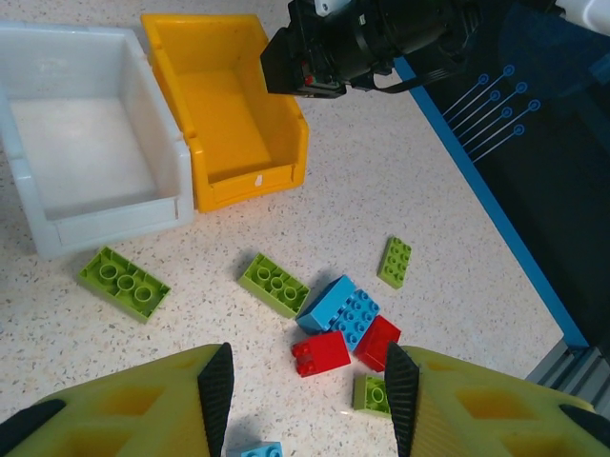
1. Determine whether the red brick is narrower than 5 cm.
Yes.
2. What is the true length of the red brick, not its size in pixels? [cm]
4.9 cm.
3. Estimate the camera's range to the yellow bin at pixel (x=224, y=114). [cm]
43.3 cm.
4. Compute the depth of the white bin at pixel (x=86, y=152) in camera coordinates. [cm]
34.7 cm.
